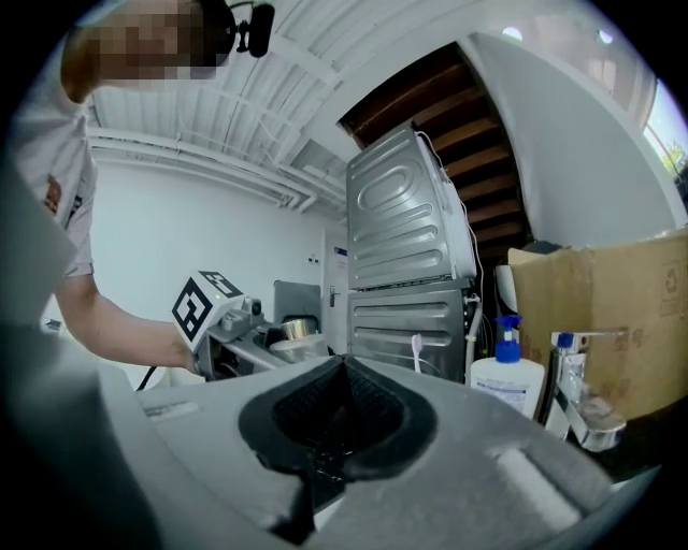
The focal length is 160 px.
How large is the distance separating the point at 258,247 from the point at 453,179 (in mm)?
2374

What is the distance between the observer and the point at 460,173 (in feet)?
4.102

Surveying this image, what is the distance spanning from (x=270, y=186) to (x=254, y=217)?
0.465m

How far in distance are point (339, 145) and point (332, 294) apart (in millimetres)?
2071

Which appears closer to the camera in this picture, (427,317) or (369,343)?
(427,317)

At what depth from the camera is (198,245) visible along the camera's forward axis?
55.42 inches

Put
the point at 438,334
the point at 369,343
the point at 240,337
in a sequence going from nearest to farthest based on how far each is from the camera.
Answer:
the point at 240,337, the point at 438,334, the point at 369,343

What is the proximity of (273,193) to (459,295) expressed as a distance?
8.233ft

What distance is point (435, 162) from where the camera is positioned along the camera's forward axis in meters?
0.678

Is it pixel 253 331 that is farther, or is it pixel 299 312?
pixel 299 312

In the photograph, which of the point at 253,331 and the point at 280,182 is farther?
the point at 280,182

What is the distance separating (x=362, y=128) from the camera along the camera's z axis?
128.3 cm

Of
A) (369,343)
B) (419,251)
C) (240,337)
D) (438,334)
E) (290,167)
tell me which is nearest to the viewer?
(240,337)

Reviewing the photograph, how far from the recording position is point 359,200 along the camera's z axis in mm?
829

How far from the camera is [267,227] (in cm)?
204.8

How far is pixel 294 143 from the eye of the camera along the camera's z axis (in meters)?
1.351

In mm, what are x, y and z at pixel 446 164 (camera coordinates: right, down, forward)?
(1035, -1119, 1330)

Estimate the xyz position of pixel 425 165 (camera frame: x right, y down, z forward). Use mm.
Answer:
(338, -460, 580)

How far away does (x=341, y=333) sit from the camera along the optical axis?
2.550 metres

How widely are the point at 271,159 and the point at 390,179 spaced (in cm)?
187.5

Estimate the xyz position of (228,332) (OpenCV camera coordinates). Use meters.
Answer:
(-0.122, 0.061, 0.141)

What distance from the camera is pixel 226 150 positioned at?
1.502m

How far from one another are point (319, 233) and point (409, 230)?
7.428ft
